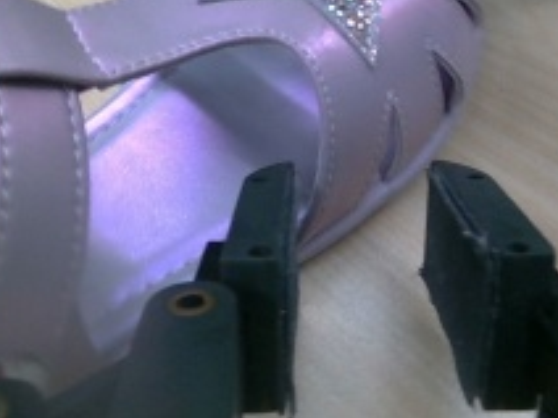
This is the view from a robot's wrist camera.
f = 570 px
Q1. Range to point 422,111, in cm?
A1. 12 centimetres.

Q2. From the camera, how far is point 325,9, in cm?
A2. 11 centimetres.

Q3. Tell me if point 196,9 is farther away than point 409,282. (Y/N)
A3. N.

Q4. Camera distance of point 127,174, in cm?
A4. 13 centimetres.

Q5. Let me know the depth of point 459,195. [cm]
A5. 8 centimetres.

